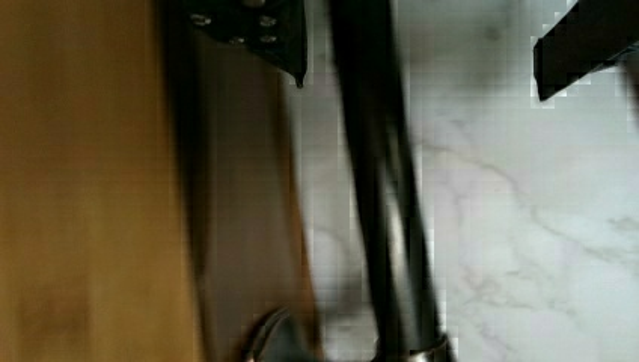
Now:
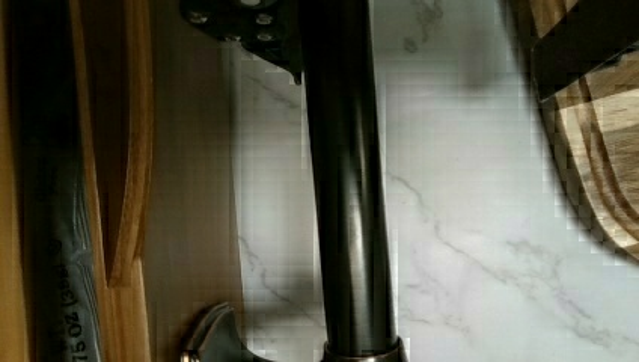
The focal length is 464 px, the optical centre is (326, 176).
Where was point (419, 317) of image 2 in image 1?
[522, 303]
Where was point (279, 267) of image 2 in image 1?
hidden
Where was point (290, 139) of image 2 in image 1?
hidden
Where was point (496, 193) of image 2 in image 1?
[593, 173]
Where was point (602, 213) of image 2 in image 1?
out of view
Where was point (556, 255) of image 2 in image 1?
out of view
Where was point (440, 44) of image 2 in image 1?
[521, 28]
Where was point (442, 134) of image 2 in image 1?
[531, 119]
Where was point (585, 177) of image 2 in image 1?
out of view
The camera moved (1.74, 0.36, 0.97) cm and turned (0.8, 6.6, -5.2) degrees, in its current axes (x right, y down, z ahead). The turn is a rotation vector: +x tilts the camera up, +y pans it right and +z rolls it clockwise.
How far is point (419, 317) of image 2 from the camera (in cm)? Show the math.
Match in image 1: (522, 303)
Lens distortion: small
Corrected for the turn = (522, 303) rotated by (-0.8, -6.6, 5.2) degrees = (450, 319)
Parallax in x = 450 − 419 = 31 px
Pixels from centre = 450 − 326 = 124 px
Depth = (focal length × move right − pixels from centre × move ahead) / parallax = (464 × 1.74 − 124 × 0.97) / 31 = (807.36 − 120.28) / 31 = 687.08 / 31 = 22.2 cm
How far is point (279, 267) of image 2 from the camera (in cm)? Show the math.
Match in image 1: hidden, so can't triangulate
Depth by eye ≈ 22.5 cm
